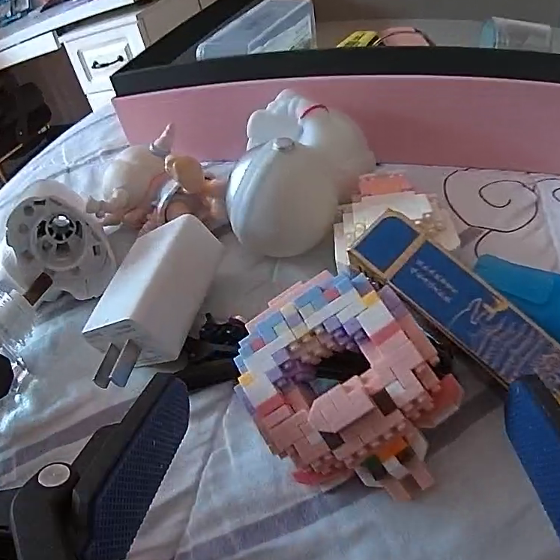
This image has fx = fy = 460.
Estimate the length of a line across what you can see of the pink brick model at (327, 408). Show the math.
Physical size: about 4.9 cm
Edges: (271, 448), (428, 339)
Apparent size = sqrt((428 - 271)^2 + (448 - 339)^2) = 191 px
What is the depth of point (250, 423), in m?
0.133
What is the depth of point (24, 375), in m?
0.152
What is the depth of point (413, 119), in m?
0.201
